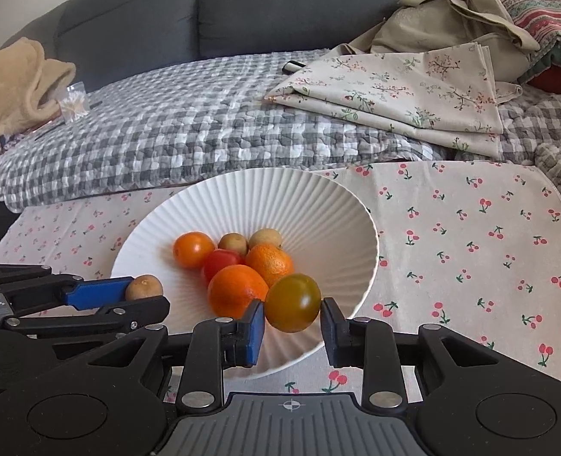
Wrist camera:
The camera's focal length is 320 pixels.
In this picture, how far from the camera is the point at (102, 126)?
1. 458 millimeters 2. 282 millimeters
1.
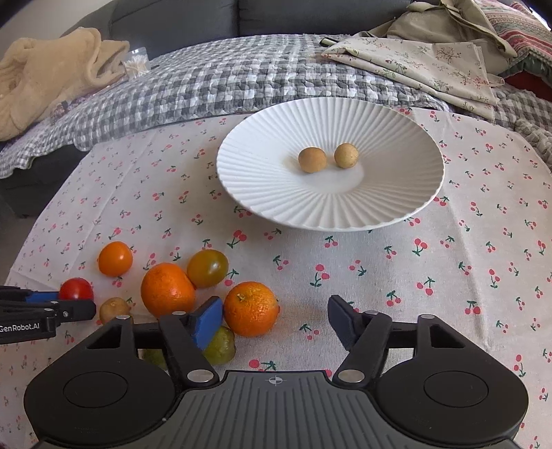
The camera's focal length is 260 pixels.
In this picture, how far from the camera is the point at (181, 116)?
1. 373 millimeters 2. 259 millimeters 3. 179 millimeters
1.
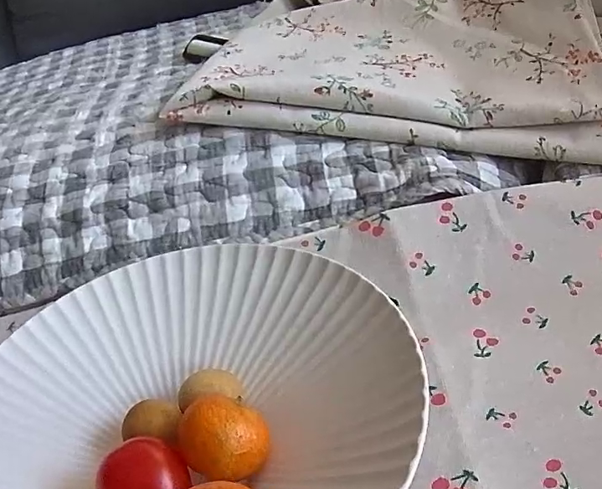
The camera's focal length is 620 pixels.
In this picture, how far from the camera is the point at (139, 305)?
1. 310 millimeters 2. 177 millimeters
1.
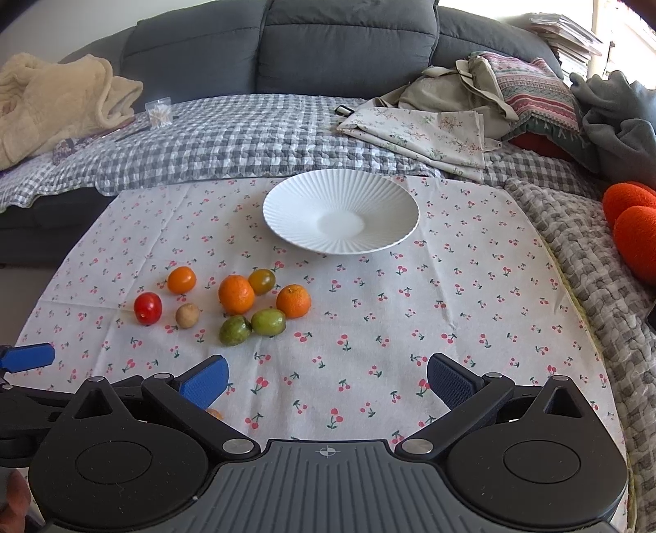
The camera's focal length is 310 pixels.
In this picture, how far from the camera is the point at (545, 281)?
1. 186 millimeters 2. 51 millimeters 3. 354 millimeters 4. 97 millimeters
3.
